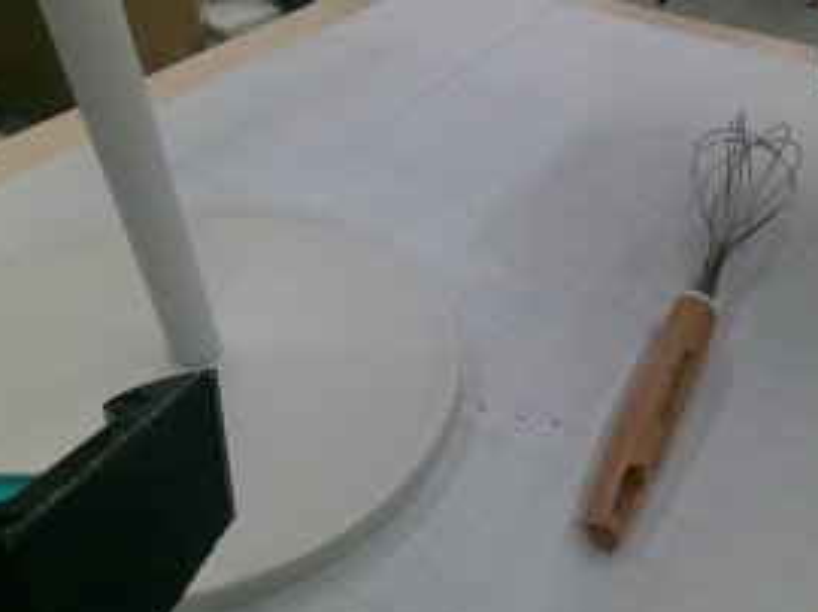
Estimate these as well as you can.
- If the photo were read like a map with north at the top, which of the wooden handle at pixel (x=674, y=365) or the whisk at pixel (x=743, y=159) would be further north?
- The whisk.
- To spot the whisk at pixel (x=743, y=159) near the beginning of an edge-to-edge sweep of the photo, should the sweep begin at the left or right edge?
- Right.
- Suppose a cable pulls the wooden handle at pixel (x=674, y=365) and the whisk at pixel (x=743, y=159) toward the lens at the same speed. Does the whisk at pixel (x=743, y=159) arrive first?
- No.
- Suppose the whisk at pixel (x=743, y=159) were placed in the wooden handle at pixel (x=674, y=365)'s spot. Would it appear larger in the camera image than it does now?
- Yes.
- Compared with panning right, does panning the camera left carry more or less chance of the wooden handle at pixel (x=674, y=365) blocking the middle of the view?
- Less.
